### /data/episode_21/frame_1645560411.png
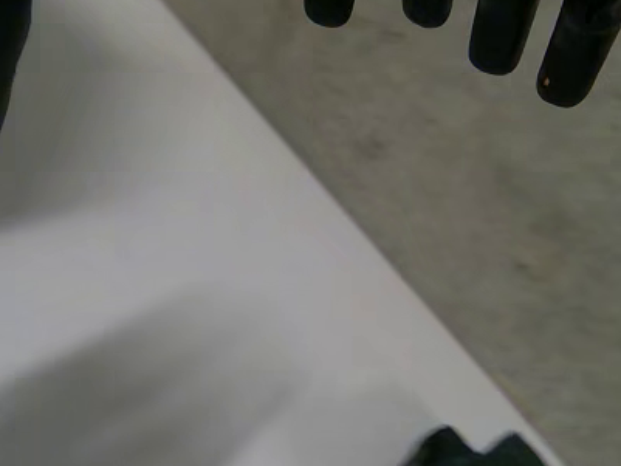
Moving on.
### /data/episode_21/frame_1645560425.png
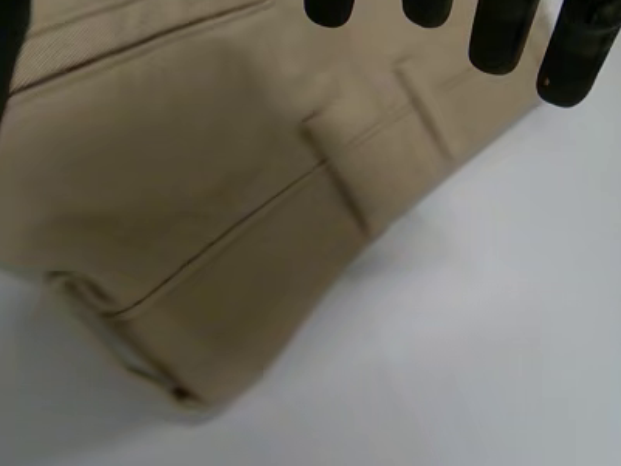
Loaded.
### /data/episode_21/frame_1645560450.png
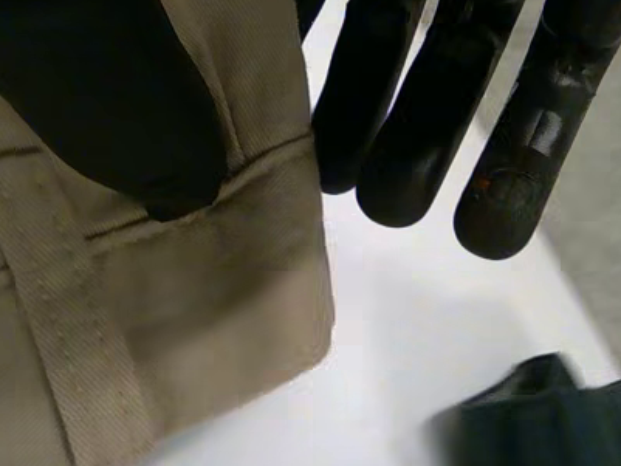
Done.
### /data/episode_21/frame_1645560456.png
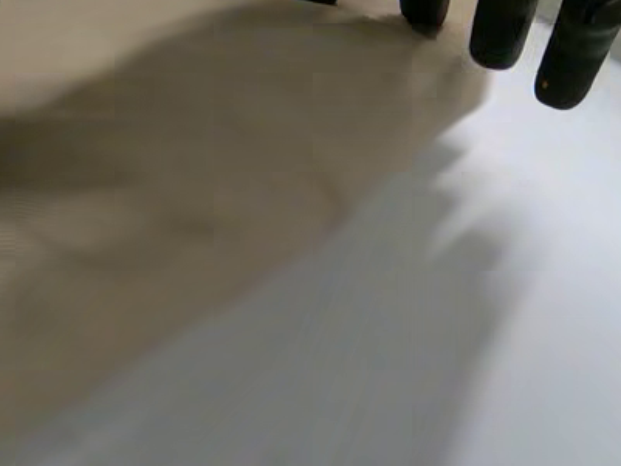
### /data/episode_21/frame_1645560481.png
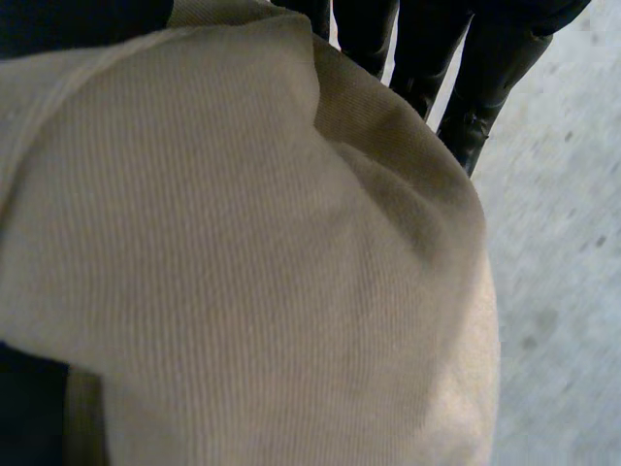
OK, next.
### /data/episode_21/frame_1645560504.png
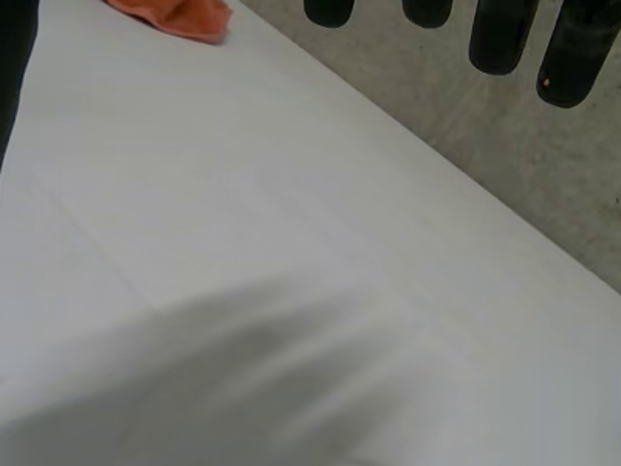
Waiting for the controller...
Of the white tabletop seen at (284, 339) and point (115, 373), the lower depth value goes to point (115, 373).
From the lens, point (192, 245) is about 11.0 inches away.
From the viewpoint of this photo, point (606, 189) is 25.1 inches away.
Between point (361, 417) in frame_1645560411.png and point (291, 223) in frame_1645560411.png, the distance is 8.0 inches.
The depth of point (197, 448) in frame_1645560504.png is 7.4 inches.
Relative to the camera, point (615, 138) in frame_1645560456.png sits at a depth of 13.1 inches.
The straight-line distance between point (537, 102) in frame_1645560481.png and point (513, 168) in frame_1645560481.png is 3.8 inches.
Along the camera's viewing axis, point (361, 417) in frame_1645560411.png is 17.1 inches out.
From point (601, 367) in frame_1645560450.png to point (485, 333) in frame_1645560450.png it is 8.9 inches.
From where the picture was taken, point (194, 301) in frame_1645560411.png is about 15.2 inches away.
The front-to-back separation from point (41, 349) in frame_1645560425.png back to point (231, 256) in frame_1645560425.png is 1.6 inches.
